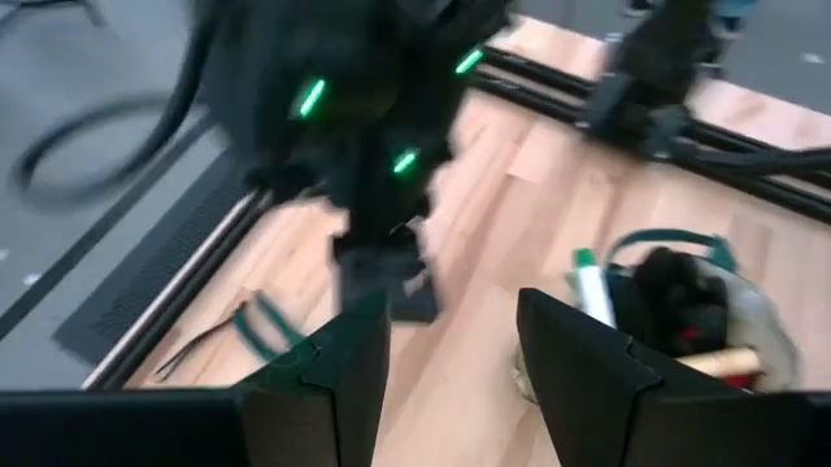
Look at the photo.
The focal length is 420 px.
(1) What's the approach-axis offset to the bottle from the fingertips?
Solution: 7.0 in
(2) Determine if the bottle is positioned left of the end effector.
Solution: no
